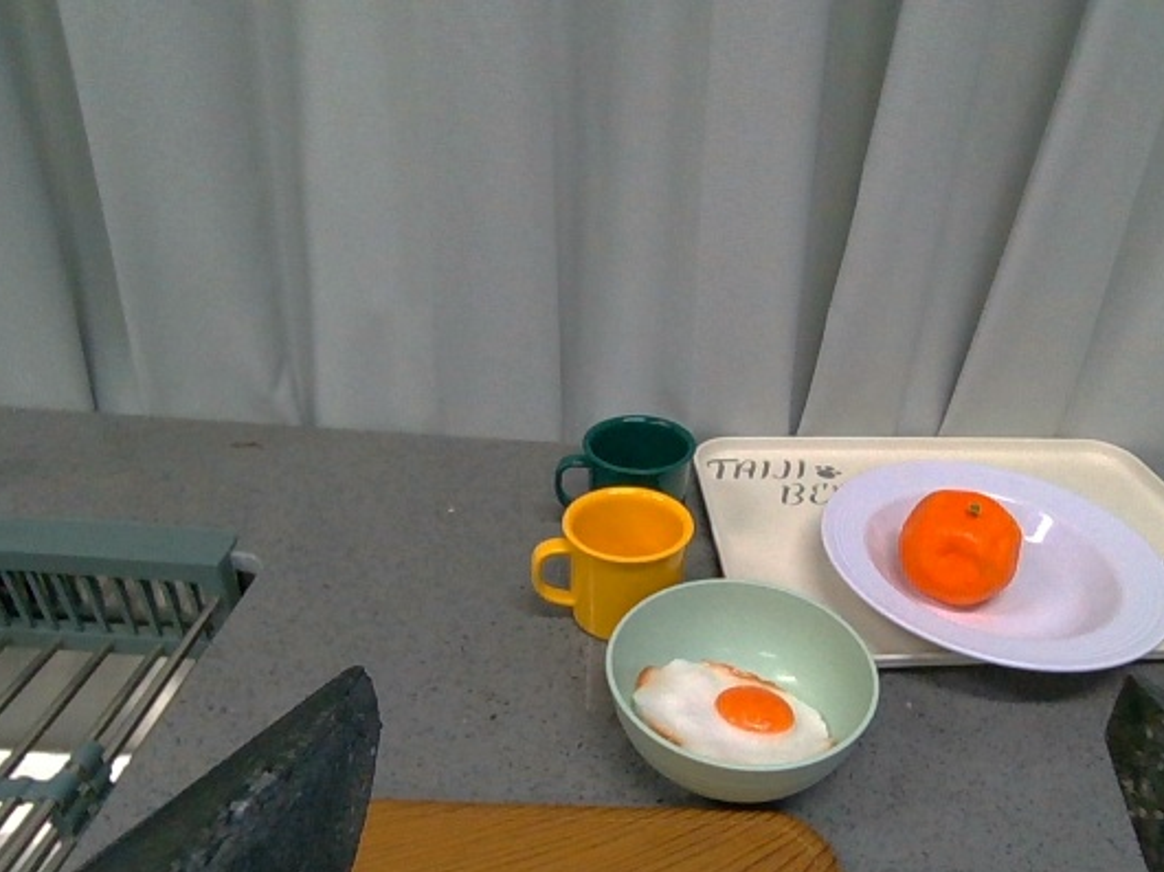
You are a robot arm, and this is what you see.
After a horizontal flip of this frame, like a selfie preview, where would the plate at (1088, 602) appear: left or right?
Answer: Left.
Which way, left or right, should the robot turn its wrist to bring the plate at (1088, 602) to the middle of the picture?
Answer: Right.
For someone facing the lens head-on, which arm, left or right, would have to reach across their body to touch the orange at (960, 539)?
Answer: Right.
